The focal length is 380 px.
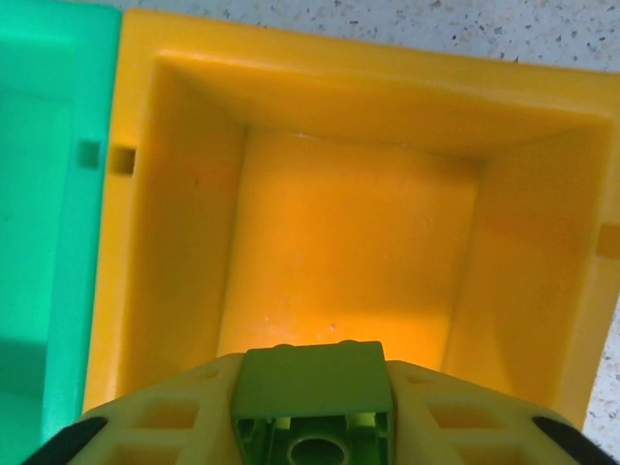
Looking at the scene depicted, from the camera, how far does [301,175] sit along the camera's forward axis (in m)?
0.161

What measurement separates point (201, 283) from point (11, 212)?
0.111 metres

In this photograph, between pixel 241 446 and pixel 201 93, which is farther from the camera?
pixel 201 93

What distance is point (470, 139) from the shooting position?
124 mm

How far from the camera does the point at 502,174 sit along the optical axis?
0.135 m

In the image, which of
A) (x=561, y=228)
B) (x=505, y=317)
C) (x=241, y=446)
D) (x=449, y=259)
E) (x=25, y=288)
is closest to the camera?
(x=241, y=446)

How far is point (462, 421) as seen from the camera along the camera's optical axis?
0.070 meters

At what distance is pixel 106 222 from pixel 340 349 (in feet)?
0.209

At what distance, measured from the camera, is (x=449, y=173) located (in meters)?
0.155

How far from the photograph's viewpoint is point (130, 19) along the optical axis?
86 millimetres

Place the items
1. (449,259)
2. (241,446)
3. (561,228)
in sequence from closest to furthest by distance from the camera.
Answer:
1. (241,446)
2. (561,228)
3. (449,259)

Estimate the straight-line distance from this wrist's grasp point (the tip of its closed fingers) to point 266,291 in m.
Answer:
0.078

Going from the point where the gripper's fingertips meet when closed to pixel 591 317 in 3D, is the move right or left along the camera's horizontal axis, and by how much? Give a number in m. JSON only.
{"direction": "right", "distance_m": 0.064}

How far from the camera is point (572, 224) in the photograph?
0.093 metres

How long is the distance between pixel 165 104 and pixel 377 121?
0.063 meters

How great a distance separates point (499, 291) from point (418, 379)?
6.3cm

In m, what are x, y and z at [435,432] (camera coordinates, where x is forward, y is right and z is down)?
(0.059, 0.019, 0.031)

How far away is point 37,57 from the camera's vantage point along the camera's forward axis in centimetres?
10.7

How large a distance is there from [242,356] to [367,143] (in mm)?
103

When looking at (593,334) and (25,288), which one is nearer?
(593,334)

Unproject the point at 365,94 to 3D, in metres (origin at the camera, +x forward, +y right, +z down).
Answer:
(0.093, 0.013, -0.035)

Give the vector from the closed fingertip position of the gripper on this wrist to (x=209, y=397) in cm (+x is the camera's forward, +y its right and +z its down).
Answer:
(-2.3, -2.0, -0.5)

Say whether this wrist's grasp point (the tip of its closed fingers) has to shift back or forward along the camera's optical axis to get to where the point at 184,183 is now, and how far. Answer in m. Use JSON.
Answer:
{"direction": "forward", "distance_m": 0.021}

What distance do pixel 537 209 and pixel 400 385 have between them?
6.9 cm

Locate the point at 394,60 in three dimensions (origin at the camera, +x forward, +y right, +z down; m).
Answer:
(0.084, 0.019, -0.039)

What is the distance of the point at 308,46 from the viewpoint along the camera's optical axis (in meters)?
0.085

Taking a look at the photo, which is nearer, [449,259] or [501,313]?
[501,313]
